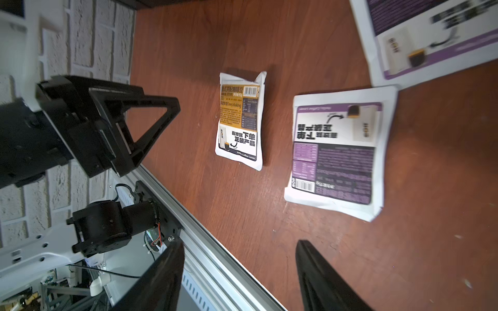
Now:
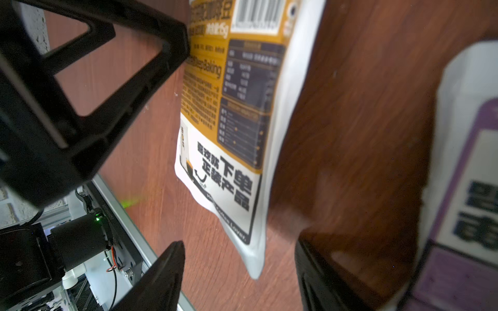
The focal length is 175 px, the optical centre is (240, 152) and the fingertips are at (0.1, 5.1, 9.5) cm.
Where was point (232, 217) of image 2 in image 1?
[249, 153]
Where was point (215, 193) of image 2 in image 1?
[242, 147]
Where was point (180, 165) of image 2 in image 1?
[218, 148]
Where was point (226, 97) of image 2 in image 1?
[243, 112]
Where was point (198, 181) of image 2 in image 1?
[232, 147]
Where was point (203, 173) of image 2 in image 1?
[235, 142]
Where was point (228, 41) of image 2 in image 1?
[242, 98]
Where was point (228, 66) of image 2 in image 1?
[243, 104]
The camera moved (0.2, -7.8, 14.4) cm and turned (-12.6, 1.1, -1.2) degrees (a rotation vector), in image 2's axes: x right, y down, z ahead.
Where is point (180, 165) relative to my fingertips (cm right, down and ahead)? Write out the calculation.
In image 1: (218, 148)
Lens distortion: small
Corrected for the turn = (218, 148) rotated by (12.6, -1.1, 1.2) degrees = (214, 108)
Disparity in y = 108 - 165 = -57 px
Pixels from centre = 108 - 152 = -44 px
Depth = (focal length × move down - pixels from centre × move ahead) / disparity = (175 × (-7.8) - (-44) × 14.4) / (-57) = (-1365 - (-633.6)) / (-57) = -731.4 / (-57) = 12.8 cm
Right of the camera = (x - centre x) × depth / focal length = (180 - 240) × 12.8 / 175 = -4.4 cm
Down from the camera = (y - centre y) × depth / focal length = (165 - 152) × 12.8 / 175 = 1.0 cm
Offset = (right, down, depth) - fingertips = (-4.4, 1.0, 12.8) - (0.1, 5.1, 9.5) = (-4.5, -4.1, 3.3) cm
Would closing now pinch that exact spot? no
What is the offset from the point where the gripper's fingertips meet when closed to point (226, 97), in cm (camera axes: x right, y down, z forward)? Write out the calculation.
In image 1: (243, 112)
Lens distortion: small, but non-square pixels can throw off triangulation
Depth ≈ 8.2 cm
Right of the camera ≈ -0.7 cm
Down from the camera ≈ -2.4 cm
Offset = (right, down, depth) - fingertips = (-0.7, -2.4, 8.2) - (0.1, 5.1, 9.5) = (-0.8, -7.5, -1.3) cm
Would closing now pinch that exact spot? no
